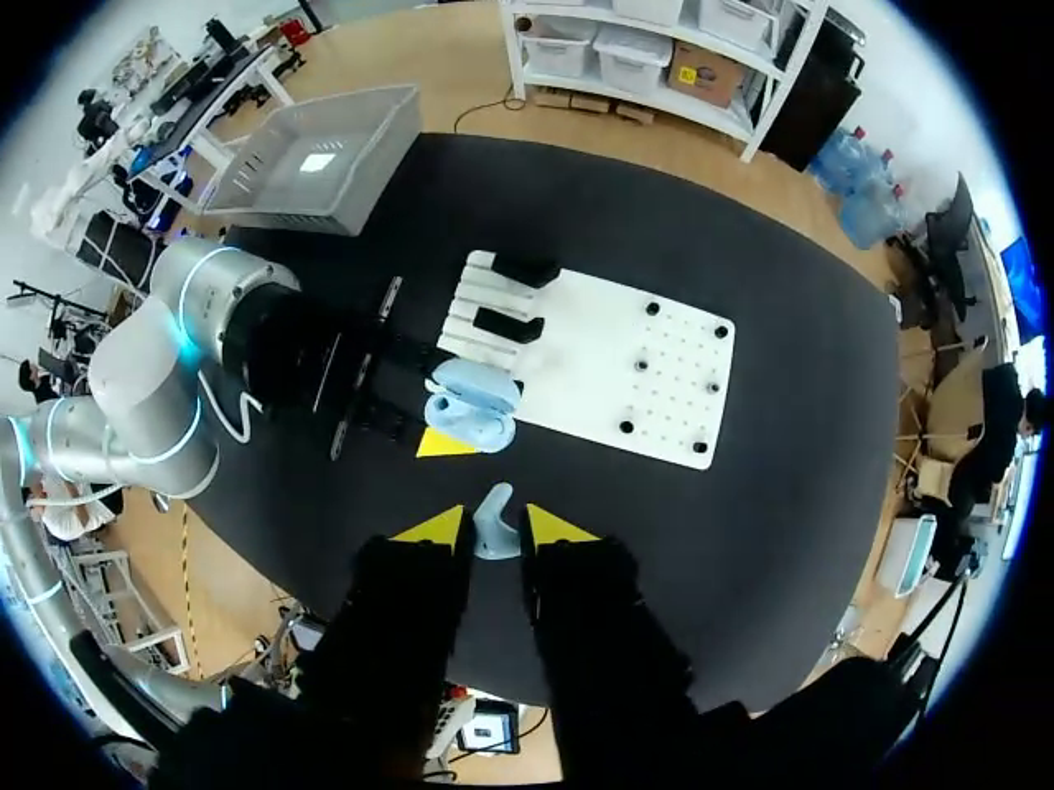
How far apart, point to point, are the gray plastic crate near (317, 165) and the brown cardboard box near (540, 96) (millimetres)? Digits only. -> 1412
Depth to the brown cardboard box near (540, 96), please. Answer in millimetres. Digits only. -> 1258
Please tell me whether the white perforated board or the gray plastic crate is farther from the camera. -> gray plastic crate
